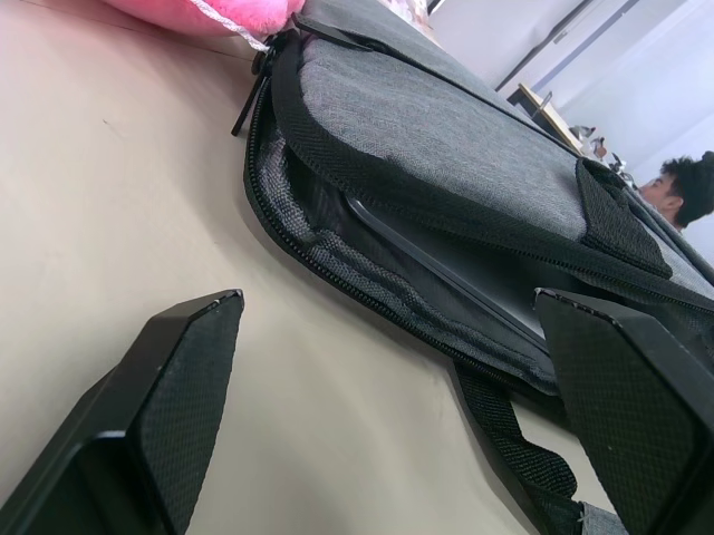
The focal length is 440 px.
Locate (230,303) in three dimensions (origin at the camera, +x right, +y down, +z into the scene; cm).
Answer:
(-2.6, 0.8, 9.0)

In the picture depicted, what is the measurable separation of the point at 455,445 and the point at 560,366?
0.185ft

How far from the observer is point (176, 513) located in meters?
0.064

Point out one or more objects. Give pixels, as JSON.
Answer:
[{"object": "laptop", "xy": [471, 271]}]

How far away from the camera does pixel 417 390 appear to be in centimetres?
13.4

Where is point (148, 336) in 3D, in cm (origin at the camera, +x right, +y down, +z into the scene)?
(-3.4, 1.1, 7.1)

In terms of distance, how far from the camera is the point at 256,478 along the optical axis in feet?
0.286

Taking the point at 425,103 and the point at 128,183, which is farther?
the point at 425,103

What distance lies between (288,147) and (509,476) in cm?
12.7

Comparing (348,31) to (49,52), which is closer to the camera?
(49,52)

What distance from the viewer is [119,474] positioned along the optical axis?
5.6 centimetres

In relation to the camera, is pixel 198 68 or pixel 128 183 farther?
pixel 198 68

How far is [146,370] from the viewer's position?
0.063 meters

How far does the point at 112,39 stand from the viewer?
0.488 feet

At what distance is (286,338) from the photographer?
0.115 meters

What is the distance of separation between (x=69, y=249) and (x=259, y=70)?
109 mm

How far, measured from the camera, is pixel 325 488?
0.095 meters

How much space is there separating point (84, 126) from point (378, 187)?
83mm
